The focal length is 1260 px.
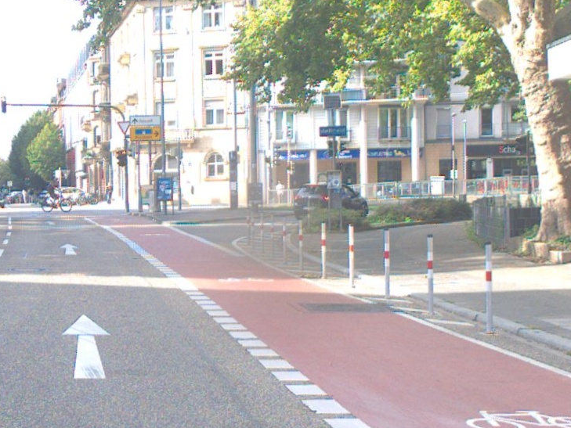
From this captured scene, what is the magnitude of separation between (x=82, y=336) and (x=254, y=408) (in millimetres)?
4263

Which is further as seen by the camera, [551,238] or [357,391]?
[551,238]

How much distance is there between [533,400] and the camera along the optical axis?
9.48 meters

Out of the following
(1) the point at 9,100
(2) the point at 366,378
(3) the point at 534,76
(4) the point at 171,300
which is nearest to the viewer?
(2) the point at 366,378

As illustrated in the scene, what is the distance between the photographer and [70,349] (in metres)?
11.7

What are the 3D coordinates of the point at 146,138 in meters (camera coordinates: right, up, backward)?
(-6.60, 3.45, -59.79)

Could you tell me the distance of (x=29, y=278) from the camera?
20.3 m

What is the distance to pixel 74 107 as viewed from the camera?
2620 inches

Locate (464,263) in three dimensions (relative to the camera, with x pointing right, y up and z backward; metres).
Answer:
(3.12, -0.83, -22.96)

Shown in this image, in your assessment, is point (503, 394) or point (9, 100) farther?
point (9, 100)

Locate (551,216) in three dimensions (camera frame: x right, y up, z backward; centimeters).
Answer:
(476, -4, -2371)

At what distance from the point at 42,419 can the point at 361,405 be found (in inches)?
90.6

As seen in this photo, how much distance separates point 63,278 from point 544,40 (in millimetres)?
9410

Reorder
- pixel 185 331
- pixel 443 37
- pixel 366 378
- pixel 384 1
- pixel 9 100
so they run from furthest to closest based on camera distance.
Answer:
pixel 9 100 > pixel 443 37 > pixel 384 1 > pixel 185 331 > pixel 366 378

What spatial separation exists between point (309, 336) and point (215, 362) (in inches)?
83.6

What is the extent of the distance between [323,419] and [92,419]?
1.51 m

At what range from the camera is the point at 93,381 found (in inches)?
383

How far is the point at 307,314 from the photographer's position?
15.2 metres

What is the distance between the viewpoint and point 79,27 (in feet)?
92.8

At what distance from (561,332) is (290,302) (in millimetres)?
4340

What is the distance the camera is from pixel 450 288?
18762 millimetres

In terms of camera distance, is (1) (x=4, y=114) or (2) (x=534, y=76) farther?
(1) (x=4, y=114)

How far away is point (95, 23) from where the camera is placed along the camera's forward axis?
95.1ft
